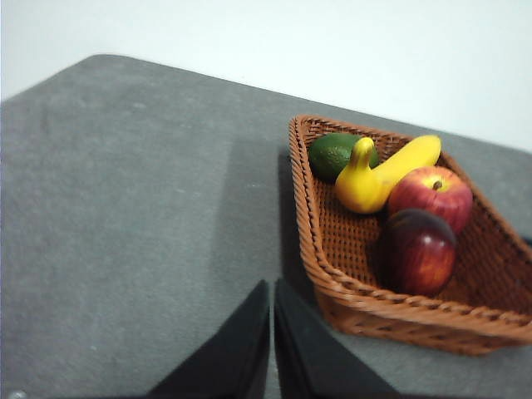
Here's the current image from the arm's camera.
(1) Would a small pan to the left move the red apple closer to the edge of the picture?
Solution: yes
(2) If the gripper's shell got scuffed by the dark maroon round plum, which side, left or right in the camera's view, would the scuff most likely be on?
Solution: right
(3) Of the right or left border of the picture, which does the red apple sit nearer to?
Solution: right
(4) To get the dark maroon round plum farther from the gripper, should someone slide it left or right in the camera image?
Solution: right
